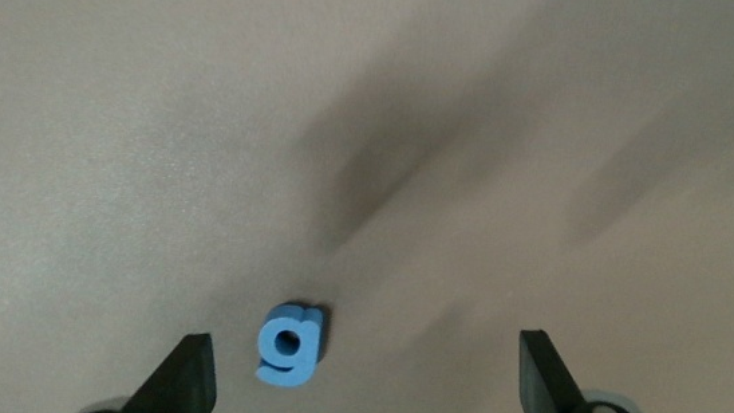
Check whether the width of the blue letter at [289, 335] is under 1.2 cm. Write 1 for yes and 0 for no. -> 0
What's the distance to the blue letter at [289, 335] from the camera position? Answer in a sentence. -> The camera sees the blue letter at [289, 335] at a depth of 21 cm.
